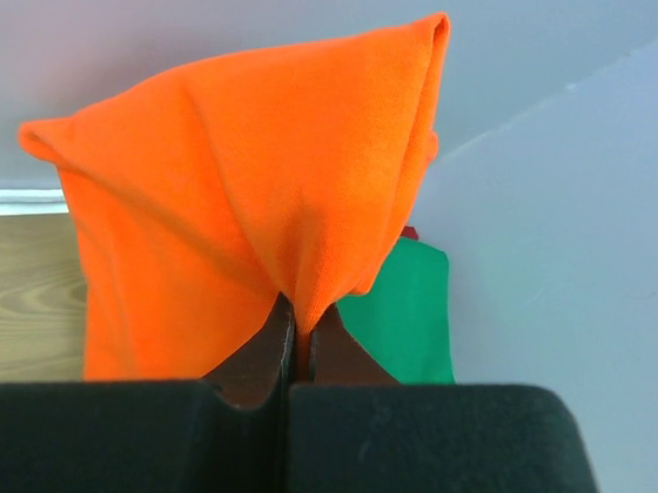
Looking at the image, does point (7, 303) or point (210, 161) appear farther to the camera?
point (7, 303)

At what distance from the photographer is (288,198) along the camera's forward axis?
13.5 centimetres

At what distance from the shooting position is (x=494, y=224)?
1.328 feet

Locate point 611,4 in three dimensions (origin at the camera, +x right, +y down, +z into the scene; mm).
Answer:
(148, -127, 238)

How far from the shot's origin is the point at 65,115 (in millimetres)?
247

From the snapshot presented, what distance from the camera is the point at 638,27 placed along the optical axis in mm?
268

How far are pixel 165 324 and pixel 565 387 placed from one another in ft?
1.023

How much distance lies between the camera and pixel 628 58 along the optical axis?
30.5 centimetres

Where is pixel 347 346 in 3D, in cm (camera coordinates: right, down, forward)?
(0.4, 2.1, 9.7)

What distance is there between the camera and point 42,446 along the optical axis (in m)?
0.031

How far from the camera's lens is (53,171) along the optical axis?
311 mm

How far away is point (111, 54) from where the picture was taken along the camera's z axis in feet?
0.670

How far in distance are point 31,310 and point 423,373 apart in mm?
290

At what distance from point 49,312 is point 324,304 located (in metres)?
0.268

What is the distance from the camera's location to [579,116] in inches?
13.26

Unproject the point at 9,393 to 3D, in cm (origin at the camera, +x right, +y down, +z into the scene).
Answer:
(-2.4, 1.1, 3.4)

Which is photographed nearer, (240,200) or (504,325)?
(240,200)

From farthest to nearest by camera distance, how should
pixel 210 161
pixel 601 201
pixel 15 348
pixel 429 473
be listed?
pixel 601 201 → pixel 15 348 → pixel 210 161 → pixel 429 473

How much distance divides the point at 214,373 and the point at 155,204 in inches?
4.11

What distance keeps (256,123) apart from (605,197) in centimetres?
28.5

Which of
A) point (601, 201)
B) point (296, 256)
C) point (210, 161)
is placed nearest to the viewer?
point (296, 256)

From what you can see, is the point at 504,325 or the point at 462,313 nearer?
the point at 504,325

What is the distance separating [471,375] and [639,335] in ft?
0.500
